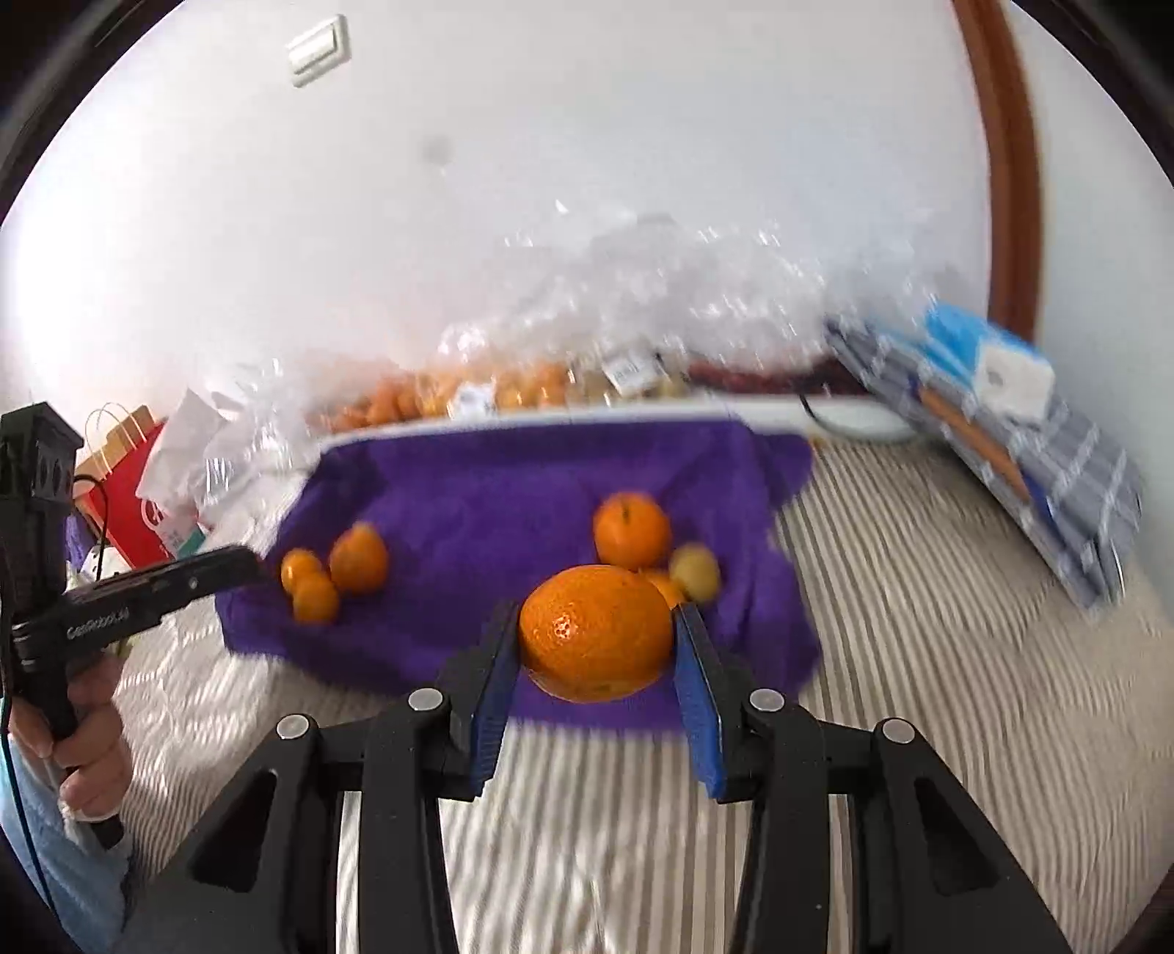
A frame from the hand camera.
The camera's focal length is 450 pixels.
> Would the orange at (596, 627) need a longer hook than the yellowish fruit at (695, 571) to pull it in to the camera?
no
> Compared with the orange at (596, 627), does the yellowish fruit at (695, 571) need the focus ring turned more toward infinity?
yes
